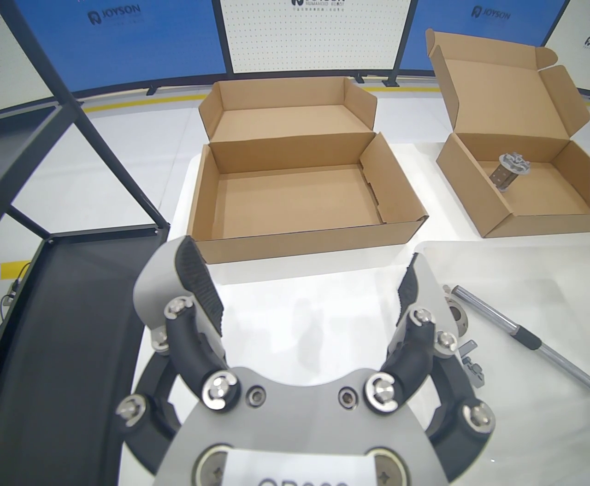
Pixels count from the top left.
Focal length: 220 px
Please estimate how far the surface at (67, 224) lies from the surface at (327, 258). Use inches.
Somewhere around 48.9 in.
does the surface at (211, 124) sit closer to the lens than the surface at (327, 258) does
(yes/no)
no
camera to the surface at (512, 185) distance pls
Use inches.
I'd estimate 16.4 in.
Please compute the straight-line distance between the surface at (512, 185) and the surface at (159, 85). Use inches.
Just about 79.2 in.
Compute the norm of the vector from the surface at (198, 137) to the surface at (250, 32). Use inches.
approx 31.8 in
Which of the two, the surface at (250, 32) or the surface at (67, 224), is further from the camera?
That's the surface at (250, 32).
